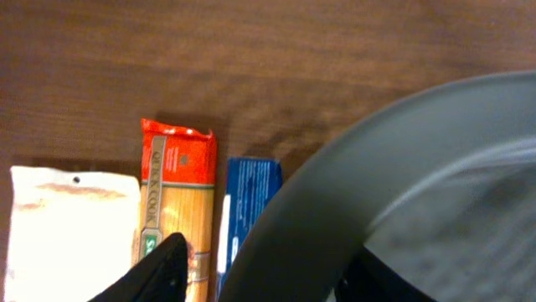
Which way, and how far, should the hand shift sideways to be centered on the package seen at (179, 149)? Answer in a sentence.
It's 101 mm to the left.

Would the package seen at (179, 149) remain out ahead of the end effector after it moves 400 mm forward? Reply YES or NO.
NO

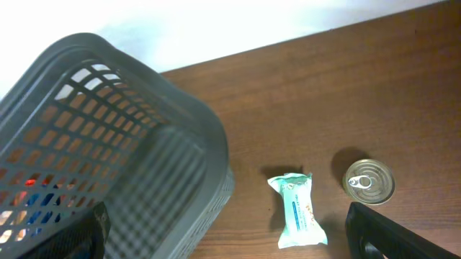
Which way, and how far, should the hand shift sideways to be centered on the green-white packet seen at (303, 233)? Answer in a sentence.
It's 125 mm to the right.

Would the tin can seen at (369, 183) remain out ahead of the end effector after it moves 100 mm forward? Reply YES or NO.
YES

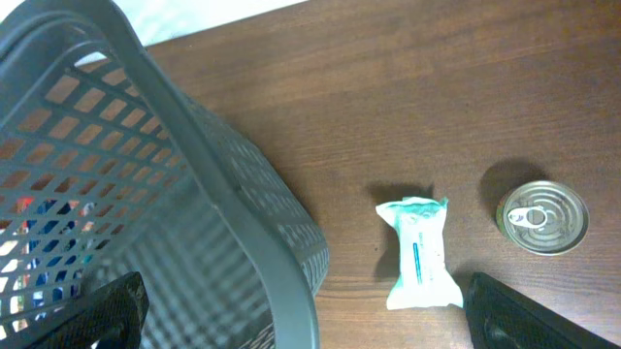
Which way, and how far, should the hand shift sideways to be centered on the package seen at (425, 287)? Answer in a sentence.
It's 127 mm to the right.

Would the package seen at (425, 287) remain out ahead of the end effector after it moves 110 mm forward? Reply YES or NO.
YES

